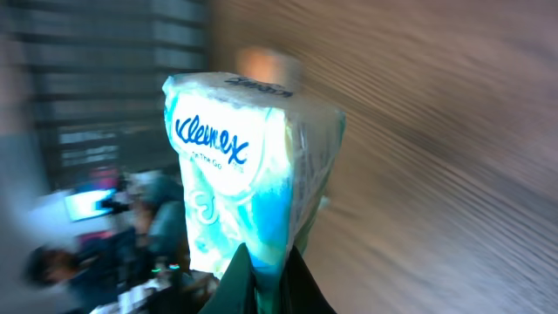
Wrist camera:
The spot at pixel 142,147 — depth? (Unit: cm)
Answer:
47.2
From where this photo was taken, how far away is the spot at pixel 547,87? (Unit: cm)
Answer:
13.8
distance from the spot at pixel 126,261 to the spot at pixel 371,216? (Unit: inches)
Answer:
72.1
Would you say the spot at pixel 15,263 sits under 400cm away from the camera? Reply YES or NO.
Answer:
YES
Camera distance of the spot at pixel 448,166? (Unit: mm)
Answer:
182
